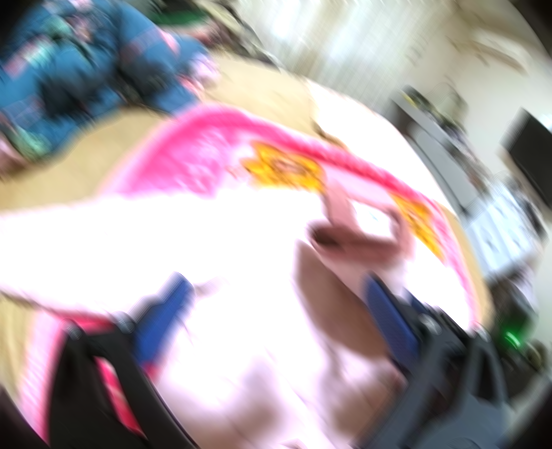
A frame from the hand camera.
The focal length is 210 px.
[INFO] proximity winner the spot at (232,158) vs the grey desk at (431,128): spot at (232,158)
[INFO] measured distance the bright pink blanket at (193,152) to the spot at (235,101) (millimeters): 372
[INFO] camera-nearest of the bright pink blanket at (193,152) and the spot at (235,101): bright pink blanket at (193,152)
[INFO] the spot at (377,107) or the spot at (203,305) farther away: spot at (377,107)
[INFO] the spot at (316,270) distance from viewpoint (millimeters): 283
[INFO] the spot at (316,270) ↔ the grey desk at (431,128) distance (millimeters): 2243
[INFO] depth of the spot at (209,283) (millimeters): 213
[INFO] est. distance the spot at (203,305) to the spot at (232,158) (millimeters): 301
